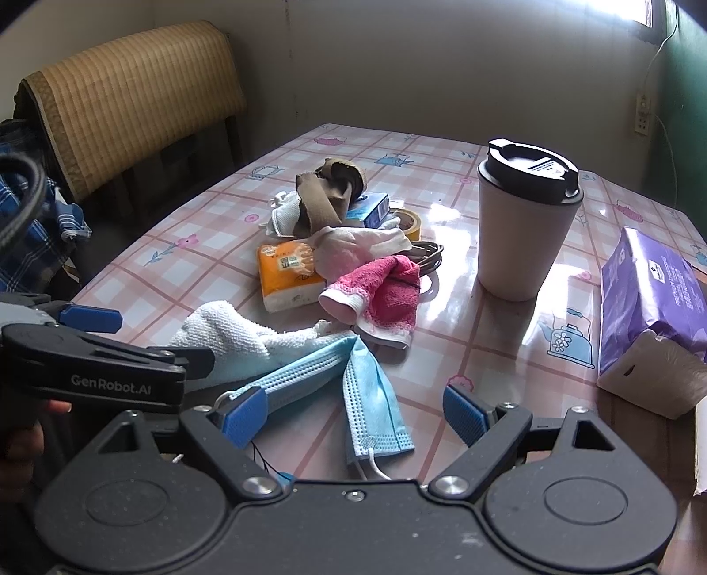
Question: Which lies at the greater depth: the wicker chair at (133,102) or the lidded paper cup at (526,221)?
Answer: The wicker chair is further.

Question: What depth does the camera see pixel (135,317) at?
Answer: It's about 27 cm away.

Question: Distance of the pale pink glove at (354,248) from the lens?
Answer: I'd estimate 27 cm.

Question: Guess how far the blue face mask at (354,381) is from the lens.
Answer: The depth is 19 cm.

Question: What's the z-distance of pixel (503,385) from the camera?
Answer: 21 cm or so.

